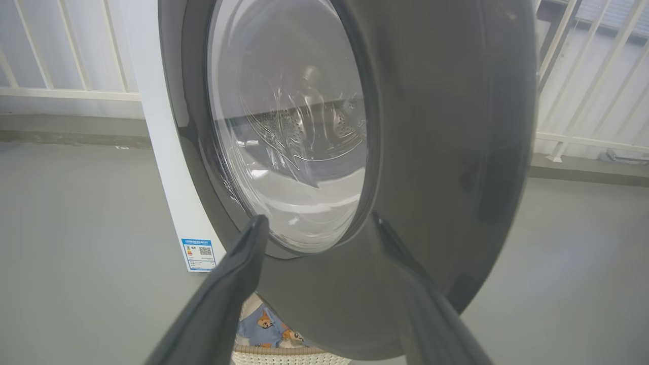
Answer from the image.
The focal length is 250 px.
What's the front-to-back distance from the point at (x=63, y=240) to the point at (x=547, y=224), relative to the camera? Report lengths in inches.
12.2
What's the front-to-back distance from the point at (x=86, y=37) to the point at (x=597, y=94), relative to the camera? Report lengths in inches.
7.2
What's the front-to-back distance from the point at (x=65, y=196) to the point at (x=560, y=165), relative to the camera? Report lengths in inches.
21.0
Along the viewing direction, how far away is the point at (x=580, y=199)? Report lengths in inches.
48.1
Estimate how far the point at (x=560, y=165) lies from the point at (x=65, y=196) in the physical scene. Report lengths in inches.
93.1
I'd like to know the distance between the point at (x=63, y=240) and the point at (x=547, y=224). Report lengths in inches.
67.4
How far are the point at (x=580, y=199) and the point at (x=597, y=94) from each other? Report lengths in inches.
21.9
